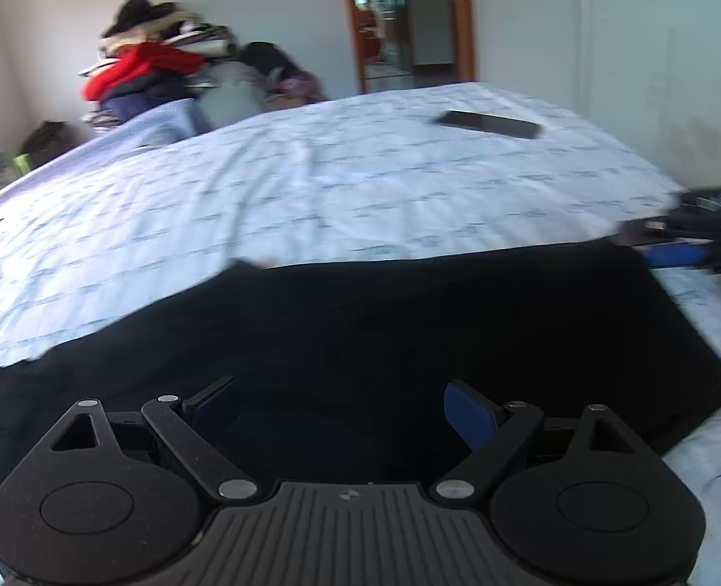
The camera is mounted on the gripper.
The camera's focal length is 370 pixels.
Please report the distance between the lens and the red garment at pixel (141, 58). roughly 52.7 inches
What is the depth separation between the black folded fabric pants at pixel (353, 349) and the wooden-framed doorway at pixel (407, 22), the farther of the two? roughly 108.6 inches
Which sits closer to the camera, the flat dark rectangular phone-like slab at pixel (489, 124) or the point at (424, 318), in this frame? the point at (424, 318)
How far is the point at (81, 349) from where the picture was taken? roughly 9.4 inches
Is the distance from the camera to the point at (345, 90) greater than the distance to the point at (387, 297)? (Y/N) Y
